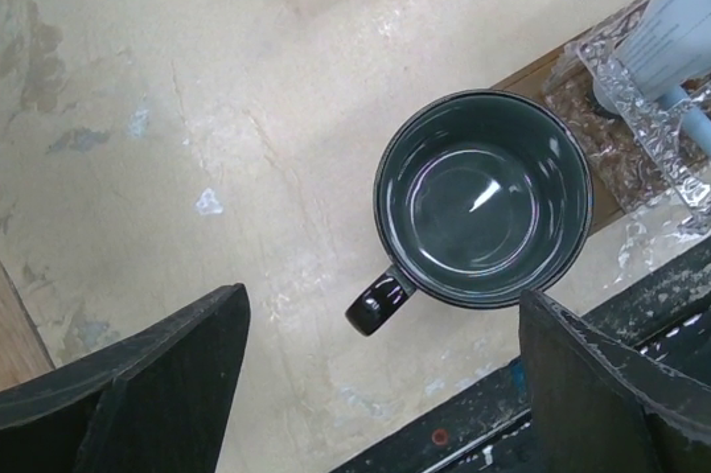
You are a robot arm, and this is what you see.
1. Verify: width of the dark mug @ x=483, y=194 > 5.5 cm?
yes
